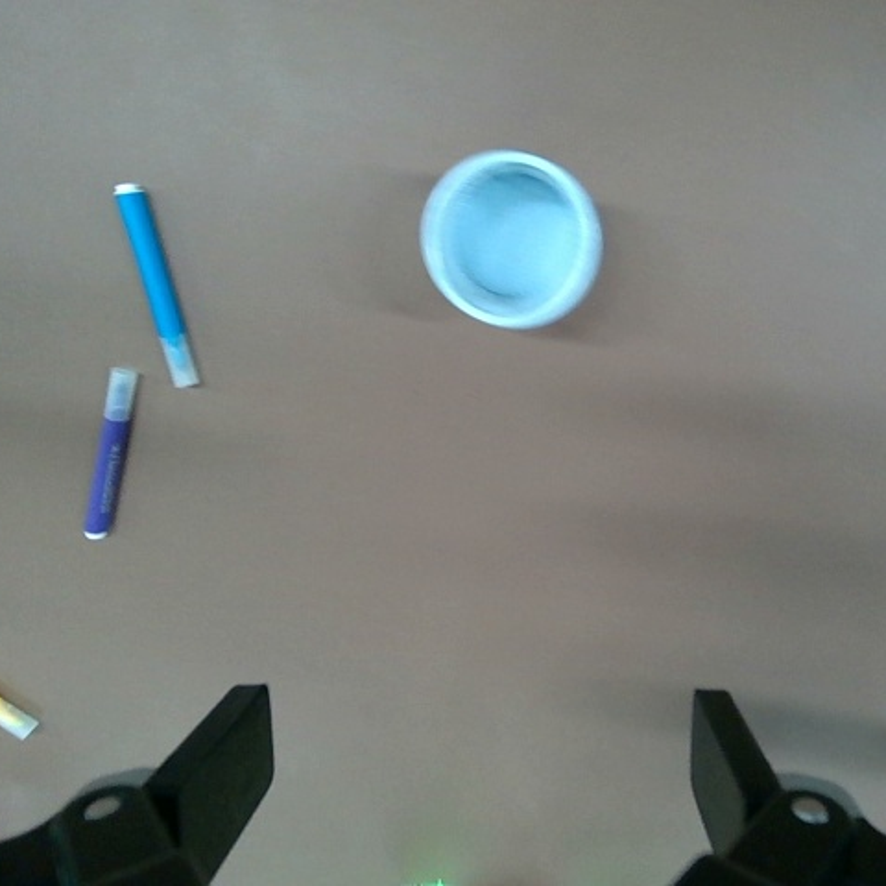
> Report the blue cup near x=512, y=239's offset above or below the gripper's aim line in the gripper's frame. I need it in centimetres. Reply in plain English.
15.8 cm up in the tool frame.
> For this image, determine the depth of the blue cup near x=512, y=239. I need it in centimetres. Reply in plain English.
Estimated at 46.1 cm.
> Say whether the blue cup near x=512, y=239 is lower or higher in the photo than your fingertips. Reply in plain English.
In the photo, the blue cup near x=512, y=239 appears higher than the fingertips.
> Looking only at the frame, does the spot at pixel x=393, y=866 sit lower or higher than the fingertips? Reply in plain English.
In the frame, the spot at pixel x=393, y=866 appears lower than the fingertips.
